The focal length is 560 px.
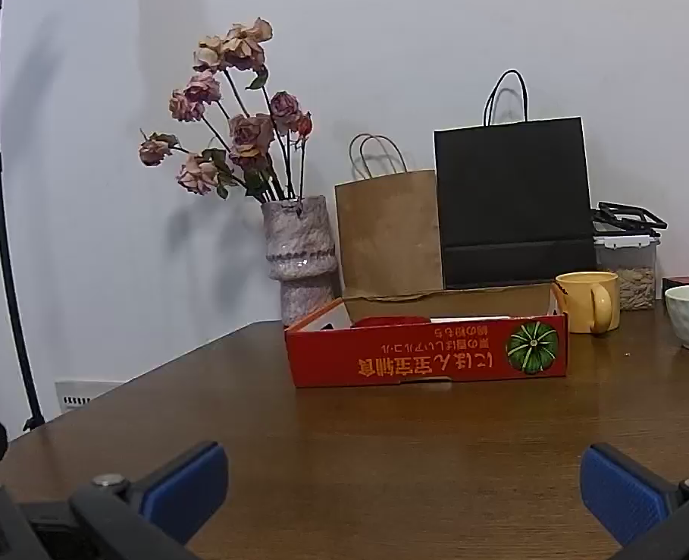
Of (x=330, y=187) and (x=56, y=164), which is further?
(x=56, y=164)

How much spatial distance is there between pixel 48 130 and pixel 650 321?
5.061ft

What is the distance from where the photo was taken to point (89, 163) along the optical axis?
136.7 cm

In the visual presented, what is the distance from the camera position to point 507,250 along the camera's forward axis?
0.908 metres

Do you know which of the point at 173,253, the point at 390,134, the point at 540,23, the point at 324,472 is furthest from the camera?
the point at 173,253

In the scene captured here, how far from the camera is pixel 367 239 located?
3.460ft

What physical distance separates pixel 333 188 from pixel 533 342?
635 mm

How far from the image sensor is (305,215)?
3.399 ft

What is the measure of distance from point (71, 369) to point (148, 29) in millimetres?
956

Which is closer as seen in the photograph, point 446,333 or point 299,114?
point 446,333

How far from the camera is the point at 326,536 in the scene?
0.348m

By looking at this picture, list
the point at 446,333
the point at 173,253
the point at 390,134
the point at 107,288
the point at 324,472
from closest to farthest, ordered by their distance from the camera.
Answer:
the point at 324,472 < the point at 446,333 < the point at 390,134 < the point at 173,253 < the point at 107,288

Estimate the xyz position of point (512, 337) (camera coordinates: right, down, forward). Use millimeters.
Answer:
(183, 62, 596)

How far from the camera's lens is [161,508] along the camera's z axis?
0.316ft

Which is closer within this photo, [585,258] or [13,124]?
[585,258]

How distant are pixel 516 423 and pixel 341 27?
2.909 feet

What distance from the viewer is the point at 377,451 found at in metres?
0.473

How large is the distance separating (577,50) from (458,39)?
0.737 feet

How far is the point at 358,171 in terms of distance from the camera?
1102mm

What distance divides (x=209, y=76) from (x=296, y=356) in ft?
1.774

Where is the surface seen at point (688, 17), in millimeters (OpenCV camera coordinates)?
(616, -502, 821)

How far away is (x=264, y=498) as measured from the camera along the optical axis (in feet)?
1.354

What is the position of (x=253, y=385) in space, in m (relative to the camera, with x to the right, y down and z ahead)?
(-0.120, 0.136, 0.721)
